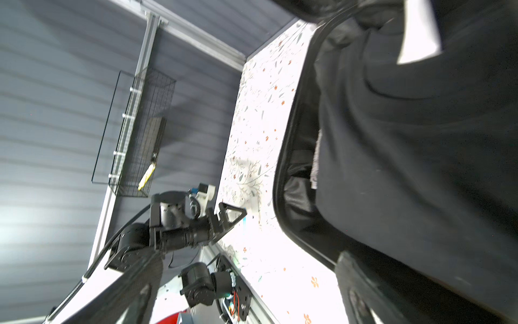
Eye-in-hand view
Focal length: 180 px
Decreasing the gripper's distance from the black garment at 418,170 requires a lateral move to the right.
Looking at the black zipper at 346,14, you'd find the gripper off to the left in this shot.
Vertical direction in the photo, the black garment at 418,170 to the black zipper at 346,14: up.
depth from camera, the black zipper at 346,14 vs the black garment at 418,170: farther
